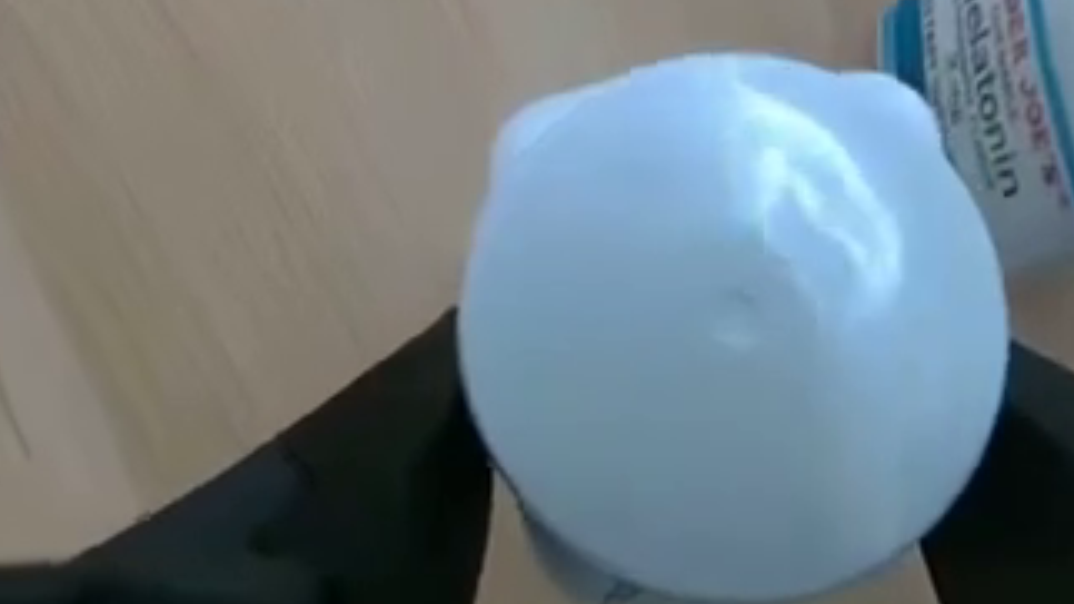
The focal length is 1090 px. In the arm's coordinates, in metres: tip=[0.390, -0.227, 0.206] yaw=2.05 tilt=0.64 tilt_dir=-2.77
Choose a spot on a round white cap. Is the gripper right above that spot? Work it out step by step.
Round white cap: pixel (728, 362)
Spot straight below the gripper: (691, 352)
Gap right in the picture ≈ -0.005 m (as if seen from straight overhead; perspective puts the point's pixel right of the landing spot)
Gap up in the picture ≈ -0.004 m
Picture right, in the arm's axes = (cos(yaw), sin(yaw)) = (cos(2.05), sin(2.05)) = (-0.461, 0.887)
Picture up, in the arm's axes = (-sin(yaw), cos(yaw)) = (-0.887, -0.461)
Move = gap right * picture right + gap up * picture up = -0.005 * (-0.461, 0.887) + (-0.004) * (-0.887, -0.461) = (0.006, -0.003) m
New position = tip + move = (0.390, -0.227) + (0.006, -0.003) = (0.396, -0.230) m
Length of the move = sqrt(0.006^2 + (-0.003)^2) = 0.007 m
Lined up (within 0.02 m)? 0.007 < 0.02, so yes
